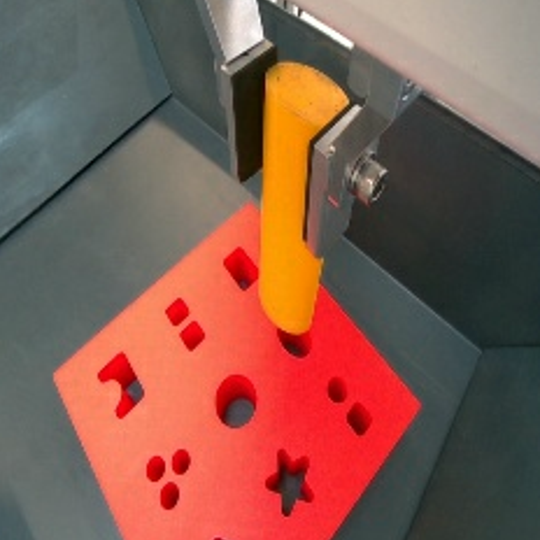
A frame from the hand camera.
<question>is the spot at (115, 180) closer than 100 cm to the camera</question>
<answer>yes</answer>
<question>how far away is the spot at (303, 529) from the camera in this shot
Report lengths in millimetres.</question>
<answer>272 mm</answer>
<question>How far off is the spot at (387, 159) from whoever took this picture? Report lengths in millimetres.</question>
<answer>368 mm</answer>
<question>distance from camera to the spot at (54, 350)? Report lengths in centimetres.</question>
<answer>38.3 cm</answer>
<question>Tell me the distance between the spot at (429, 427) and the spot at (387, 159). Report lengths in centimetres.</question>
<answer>20.3 cm</answer>
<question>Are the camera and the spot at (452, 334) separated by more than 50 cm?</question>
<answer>no</answer>
